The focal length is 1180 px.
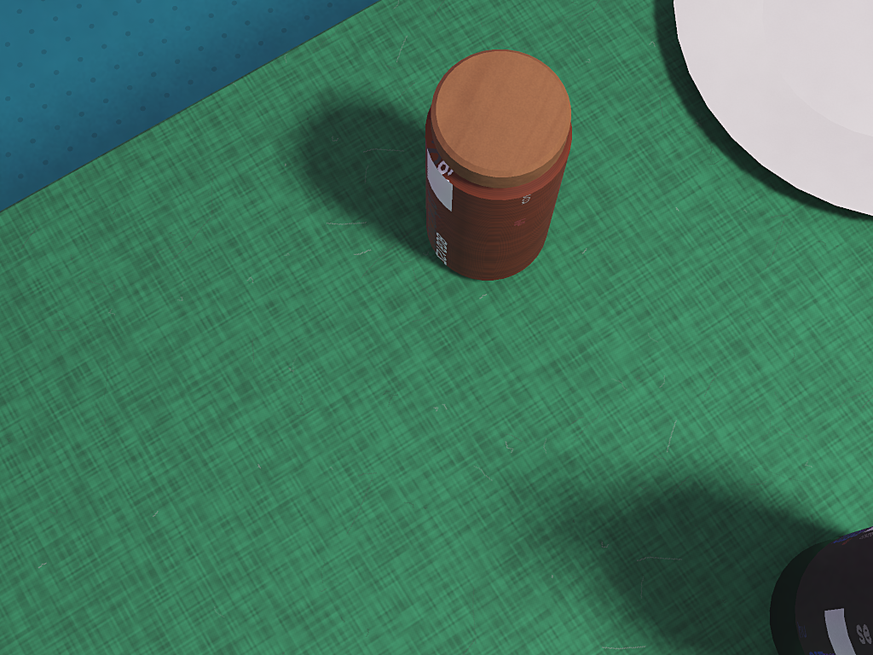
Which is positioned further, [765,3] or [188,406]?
[765,3]

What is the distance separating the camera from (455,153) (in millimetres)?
466

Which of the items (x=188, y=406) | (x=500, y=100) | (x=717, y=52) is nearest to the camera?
(x=500, y=100)

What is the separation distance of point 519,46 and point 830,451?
26.0cm

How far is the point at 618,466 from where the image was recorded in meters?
0.565

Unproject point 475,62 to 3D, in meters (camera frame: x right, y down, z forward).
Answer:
(0.016, -0.107, 0.476)

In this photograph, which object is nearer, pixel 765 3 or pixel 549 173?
pixel 549 173

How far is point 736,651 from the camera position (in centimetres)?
54.2

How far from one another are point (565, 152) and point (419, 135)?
0.142 metres

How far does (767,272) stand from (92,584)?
0.359 m

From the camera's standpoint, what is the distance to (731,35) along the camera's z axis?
2.020 feet

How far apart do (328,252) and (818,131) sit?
25.7cm

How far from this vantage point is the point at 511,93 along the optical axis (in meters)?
0.473

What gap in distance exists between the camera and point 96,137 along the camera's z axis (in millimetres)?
1564

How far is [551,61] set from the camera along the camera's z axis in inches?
24.52

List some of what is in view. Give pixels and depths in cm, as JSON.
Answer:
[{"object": "jar", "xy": [494, 162], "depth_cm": 46.5}]

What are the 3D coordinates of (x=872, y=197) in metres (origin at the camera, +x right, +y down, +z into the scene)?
(0.216, -0.064, 0.586)

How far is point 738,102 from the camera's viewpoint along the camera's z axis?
23.67 inches
